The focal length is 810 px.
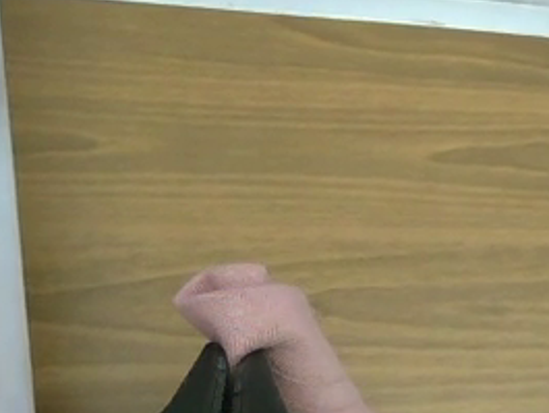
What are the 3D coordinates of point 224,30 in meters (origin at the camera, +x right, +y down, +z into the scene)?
(-0.023, -0.080, 0.379)

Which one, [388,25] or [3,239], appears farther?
[388,25]

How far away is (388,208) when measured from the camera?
357 mm

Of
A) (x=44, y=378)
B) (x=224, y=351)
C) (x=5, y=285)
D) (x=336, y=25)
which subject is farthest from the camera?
(x=336, y=25)

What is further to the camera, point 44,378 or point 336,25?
point 336,25

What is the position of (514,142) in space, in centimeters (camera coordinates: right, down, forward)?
(11.2, -3.0, 38.3)

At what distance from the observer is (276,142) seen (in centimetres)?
36.0

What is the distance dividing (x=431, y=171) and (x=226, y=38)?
0.365ft

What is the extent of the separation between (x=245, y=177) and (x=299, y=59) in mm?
67

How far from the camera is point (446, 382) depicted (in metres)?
0.330

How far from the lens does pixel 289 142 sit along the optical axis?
1.186 feet

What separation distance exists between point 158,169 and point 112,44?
0.064m

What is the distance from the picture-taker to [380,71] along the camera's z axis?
15.16 inches

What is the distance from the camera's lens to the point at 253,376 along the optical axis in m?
0.125

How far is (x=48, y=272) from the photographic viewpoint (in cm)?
32.0

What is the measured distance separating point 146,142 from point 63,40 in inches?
2.39

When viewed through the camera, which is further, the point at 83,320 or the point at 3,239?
the point at 83,320

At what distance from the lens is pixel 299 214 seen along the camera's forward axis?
34.8 centimetres

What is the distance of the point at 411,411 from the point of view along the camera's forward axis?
0.323 metres

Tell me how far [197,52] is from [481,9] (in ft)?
0.481

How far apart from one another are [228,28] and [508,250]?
0.162m

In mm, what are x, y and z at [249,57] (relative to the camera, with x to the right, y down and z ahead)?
(-11, -68, 376)

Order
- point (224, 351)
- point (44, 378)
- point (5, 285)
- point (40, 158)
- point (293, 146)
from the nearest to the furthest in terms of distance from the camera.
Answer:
point (224, 351) < point (5, 285) < point (44, 378) < point (40, 158) < point (293, 146)
